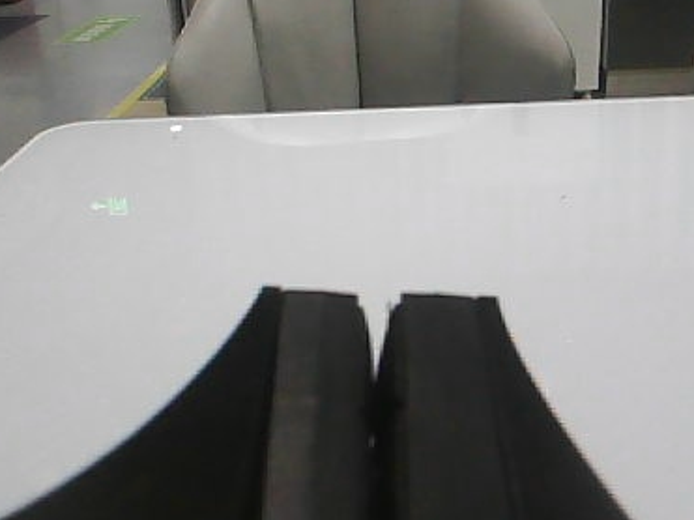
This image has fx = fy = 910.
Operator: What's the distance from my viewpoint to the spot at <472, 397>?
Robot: 3.7 inches
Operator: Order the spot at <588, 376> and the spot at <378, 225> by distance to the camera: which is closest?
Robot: the spot at <588, 376>
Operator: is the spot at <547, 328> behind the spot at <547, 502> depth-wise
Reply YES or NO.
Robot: YES
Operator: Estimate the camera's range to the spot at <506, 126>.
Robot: 32.5 inches
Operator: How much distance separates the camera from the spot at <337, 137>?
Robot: 32.4 inches
